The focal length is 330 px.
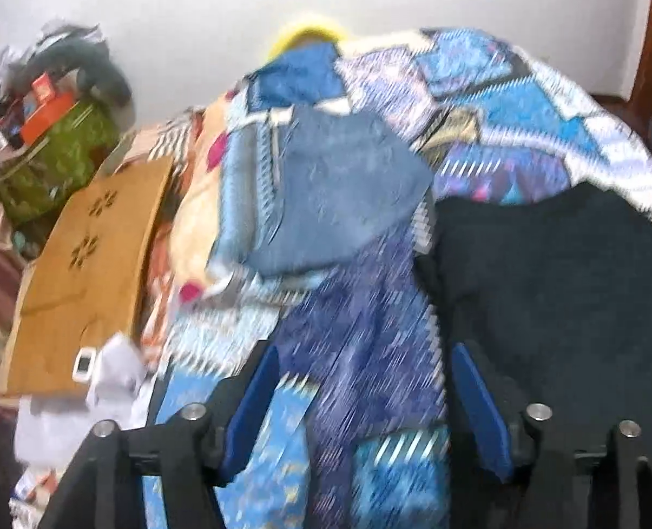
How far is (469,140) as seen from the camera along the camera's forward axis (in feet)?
1.156

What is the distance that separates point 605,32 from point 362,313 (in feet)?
7.681

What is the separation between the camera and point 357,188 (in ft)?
1.446

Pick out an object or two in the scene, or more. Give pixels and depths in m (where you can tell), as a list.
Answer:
- patterned bedspread (366, 325): 0.266 m
- wooden board (79, 281)

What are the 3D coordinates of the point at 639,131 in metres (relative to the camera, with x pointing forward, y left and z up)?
(1.242, -1.916, 0.853)

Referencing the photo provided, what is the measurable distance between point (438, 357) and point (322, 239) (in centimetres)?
22.8

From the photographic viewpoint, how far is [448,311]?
0.205m

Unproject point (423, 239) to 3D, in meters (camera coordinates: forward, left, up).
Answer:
(0.299, -0.090, 0.023)

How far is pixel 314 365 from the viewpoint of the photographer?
27.5 cm

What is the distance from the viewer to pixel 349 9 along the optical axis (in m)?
1.122

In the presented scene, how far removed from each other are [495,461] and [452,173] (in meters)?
0.322

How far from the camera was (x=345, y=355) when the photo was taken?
0.856 ft

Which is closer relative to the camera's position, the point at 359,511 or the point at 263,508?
the point at 359,511

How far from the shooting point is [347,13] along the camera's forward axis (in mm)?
1137

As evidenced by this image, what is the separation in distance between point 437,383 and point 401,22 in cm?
155.1

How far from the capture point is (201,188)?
512mm

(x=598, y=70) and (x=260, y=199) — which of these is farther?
(x=598, y=70)

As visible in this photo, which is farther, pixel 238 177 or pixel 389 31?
pixel 389 31
